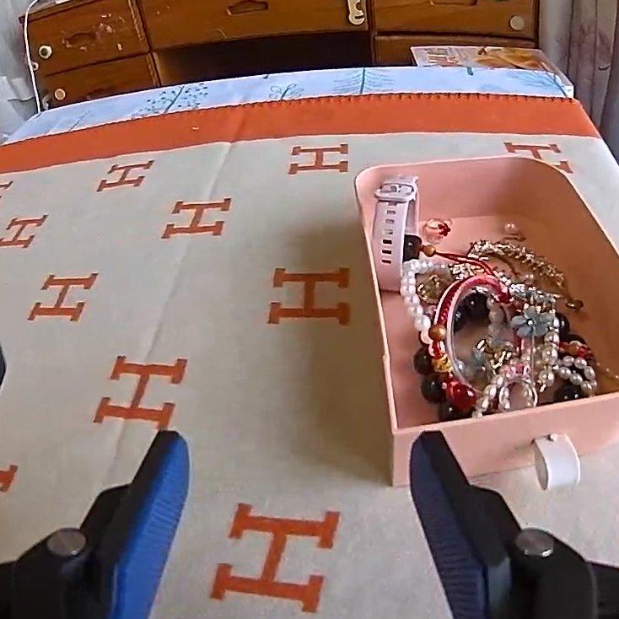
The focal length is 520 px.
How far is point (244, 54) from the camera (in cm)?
106.4
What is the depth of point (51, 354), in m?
0.295
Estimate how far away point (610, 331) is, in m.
0.229
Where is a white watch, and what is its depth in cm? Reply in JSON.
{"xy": [397, 196], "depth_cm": 25.3}
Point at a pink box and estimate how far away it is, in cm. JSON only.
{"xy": [487, 192], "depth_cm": 30.5}
